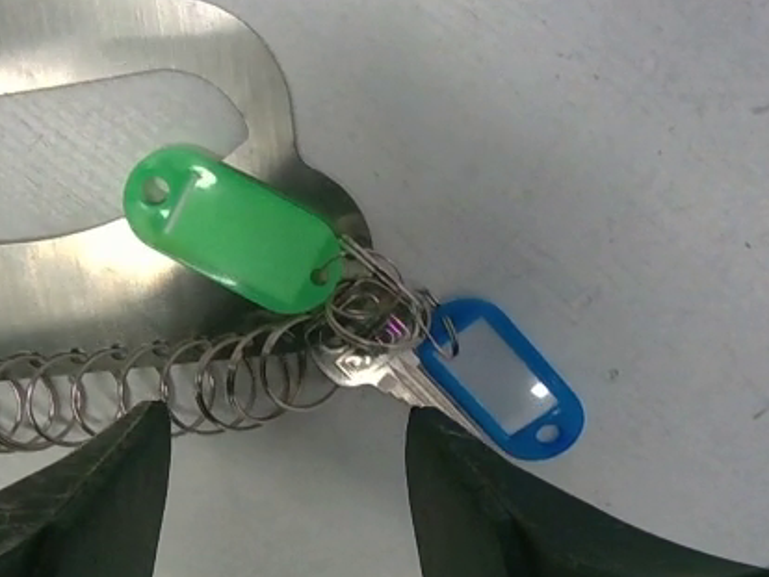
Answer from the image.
Poking the green tag located at (231, 230) so it drifts toward the small silver key located at (383, 377): left or right side, as the camera sees it? Format: JSON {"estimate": "left"}
After a quarter turn counterclockwise, is the green tag located at (231, 230) below or above the small silver key located at (383, 377)? Format: JSON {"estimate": "below"}
If a tool sits on the left side of the blue tag located at (506, 375) in the camera's view and pushes it sideways, will the blue tag located at (506, 375) move away from the gripper? Format: JSON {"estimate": "yes"}
Should a rope on the blue tag located at (506, 375) be pulled leftwards to centre it in the frame? Format: JSON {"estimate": "yes"}
